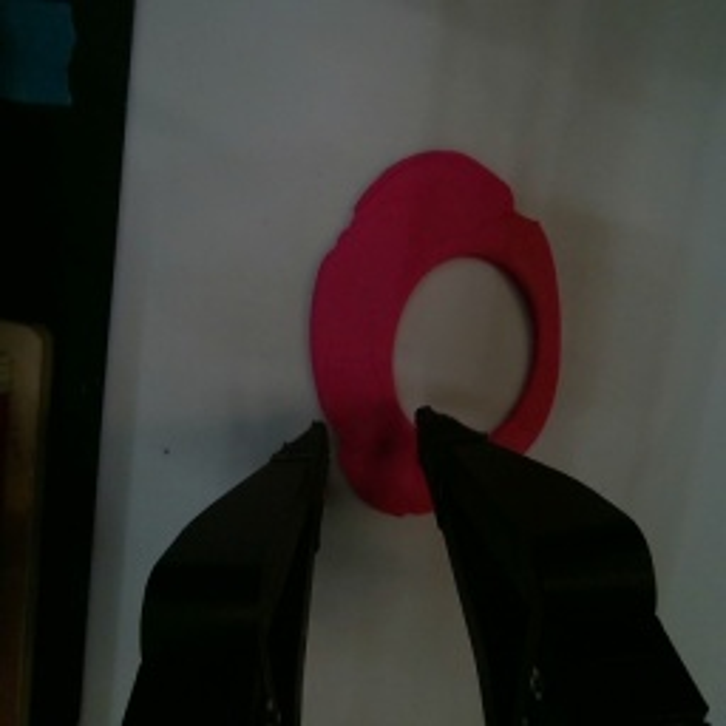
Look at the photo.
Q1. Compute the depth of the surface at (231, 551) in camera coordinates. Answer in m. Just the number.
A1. 0.077

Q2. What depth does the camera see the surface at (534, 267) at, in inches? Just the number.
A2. 6.3

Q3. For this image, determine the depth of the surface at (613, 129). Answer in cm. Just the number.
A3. 16.2

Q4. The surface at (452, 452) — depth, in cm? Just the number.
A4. 11.1

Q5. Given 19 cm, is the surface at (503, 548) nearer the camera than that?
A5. yes

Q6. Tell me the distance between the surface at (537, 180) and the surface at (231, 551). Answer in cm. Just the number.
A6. 14.0

